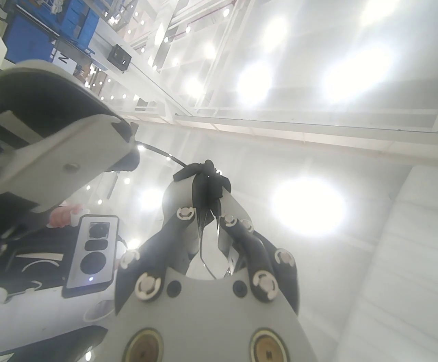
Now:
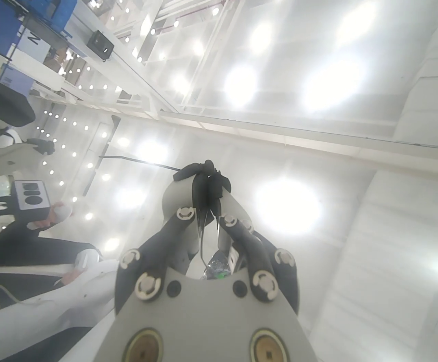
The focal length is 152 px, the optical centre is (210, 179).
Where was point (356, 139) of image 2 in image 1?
[386, 132]
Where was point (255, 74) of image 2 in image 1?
[269, 71]
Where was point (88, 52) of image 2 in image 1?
[109, 65]
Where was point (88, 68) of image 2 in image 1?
[109, 80]
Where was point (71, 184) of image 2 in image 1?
[97, 188]
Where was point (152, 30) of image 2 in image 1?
[166, 38]
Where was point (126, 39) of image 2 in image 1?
[142, 49]
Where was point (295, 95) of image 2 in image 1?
[313, 89]
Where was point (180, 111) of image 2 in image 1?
[194, 114]
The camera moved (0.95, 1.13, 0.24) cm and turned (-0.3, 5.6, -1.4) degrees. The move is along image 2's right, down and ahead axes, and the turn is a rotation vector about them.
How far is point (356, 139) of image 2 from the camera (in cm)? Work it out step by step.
In image 1: (386, 132)
Lens distortion: small
Without the rotation = (386, 132) rotated by (0.3, -5.6, 1.4) degrees = (356, 140)
Disparity in y = 140 − 139 = 1 px, too small to triangulate
Estimated depth ≈ 323.2 cm
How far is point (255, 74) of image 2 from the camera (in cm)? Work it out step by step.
In image 1: (269, 71)
Lens distortion: small
Without the rotation = (269, 71) rotated by (0.3, -5.6, 1.4) degrees = (255, 75)
Disparity in y = 75 − 74 = 1 px, too small to triangulate
Estimated depth ≈ 413.0 cm
